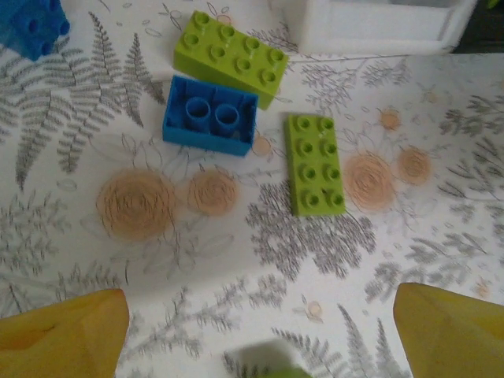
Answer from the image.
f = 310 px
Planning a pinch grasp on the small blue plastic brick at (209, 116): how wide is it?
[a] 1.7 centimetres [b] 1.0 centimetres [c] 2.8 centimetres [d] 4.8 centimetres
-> [d]
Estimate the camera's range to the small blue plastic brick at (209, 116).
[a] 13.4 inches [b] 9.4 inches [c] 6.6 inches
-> [c]
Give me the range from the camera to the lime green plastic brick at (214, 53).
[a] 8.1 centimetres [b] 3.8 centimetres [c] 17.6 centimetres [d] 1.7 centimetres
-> [c]
